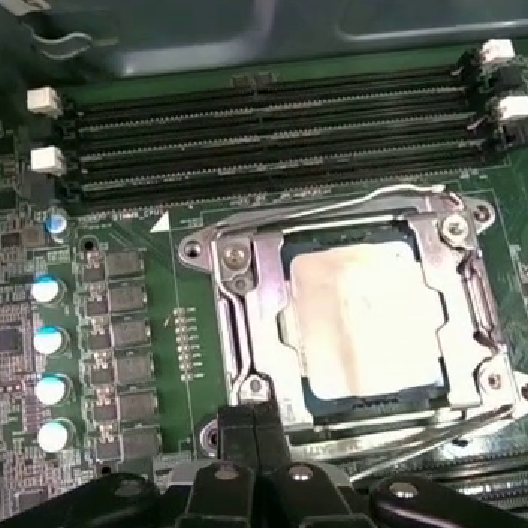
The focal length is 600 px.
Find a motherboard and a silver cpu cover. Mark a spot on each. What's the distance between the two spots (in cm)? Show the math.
Motherboard: pixel (453, 255), depth ≈ 18.3 cm
Silver cpu cover: pixel (355, 301), depth ≈ 17.5 cm
Offset in the image plane ≈ 3.5 cm
Depth offset = 18.3 - 17.5 = 0.8 cm
Distance = sqrt(offset in the image plane^2 + depth offset^2) = sqrt(3.5^2 + 0.8^2) = 3.6 cm
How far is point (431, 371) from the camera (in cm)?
17.0
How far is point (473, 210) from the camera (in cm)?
19.2
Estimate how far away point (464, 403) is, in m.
0.169
